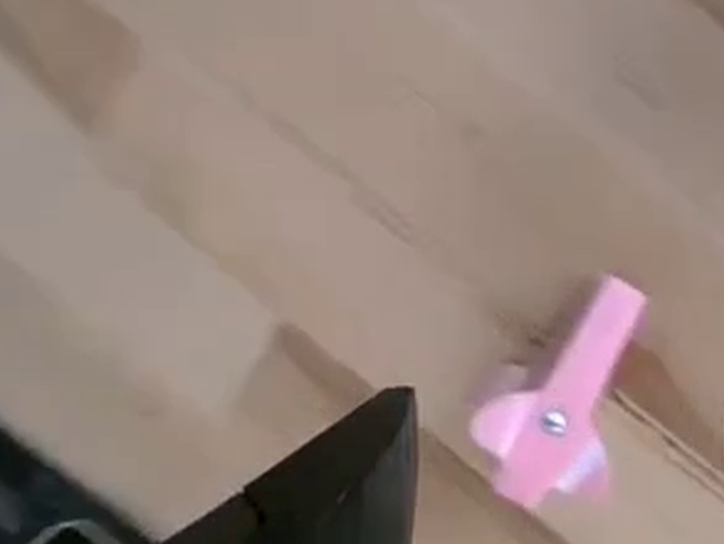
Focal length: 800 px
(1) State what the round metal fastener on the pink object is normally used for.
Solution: Holding parts together
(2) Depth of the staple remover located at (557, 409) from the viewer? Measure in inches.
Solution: 6.4 inches
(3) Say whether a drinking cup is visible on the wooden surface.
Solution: No
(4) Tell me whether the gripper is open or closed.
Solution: Can't tell from this view
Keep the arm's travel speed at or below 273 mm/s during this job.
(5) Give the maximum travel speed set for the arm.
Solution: 273 mm/s
